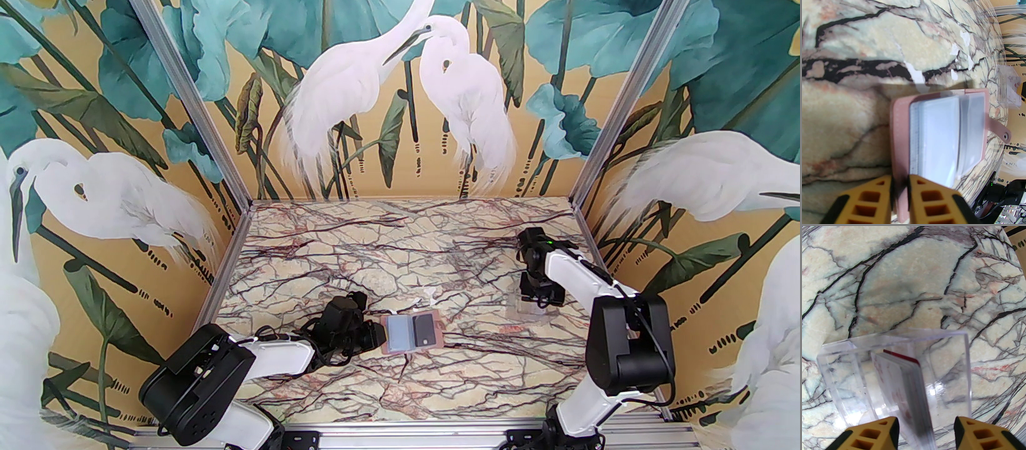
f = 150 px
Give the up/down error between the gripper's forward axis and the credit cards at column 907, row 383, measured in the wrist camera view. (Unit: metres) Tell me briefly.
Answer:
Approximately 0.030 m up.
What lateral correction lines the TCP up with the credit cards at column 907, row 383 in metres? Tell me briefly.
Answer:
Maybe 0.014 m left.
